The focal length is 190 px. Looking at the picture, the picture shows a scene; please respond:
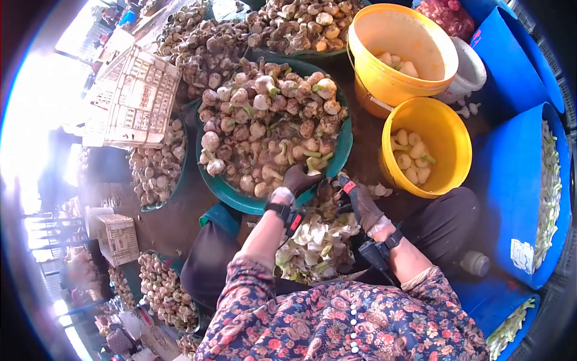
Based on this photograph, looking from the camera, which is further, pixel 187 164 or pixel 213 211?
pixel 187 164

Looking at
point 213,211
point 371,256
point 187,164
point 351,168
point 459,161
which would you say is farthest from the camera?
point 187,164

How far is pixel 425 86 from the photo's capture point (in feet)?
1.014

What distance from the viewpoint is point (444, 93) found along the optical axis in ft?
1.613

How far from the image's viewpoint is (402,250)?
31.4 centimetres

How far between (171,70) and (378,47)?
0.773m

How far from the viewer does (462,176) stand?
0.359 m

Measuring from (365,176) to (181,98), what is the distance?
0.807 meters

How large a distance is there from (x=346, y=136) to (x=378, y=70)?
22.6 cm

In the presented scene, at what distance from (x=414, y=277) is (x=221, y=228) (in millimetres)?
524

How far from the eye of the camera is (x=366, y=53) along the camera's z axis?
1.057ft

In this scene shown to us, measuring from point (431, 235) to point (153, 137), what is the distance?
0.881 metres

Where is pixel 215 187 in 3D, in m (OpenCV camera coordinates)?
(-0.307, 0.008, 0.609)

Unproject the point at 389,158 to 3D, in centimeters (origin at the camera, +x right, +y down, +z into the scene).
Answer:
(21.3, -6.7, 41.2)

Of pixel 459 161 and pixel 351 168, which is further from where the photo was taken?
pixel 351 168

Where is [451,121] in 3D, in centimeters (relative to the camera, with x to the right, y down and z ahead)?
(43.4, -18.4, 38.2)

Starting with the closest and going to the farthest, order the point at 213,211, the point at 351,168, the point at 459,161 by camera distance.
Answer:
the point at 459,161 < the point at 213,211 < the point at 351,168

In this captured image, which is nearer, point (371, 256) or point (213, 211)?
point (371, 256)

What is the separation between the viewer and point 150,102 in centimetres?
43.5

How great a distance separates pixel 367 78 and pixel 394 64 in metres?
0.274

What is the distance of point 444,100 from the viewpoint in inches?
21.51

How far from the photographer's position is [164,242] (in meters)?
0.909

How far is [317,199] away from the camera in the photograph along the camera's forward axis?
61.9 centimetres
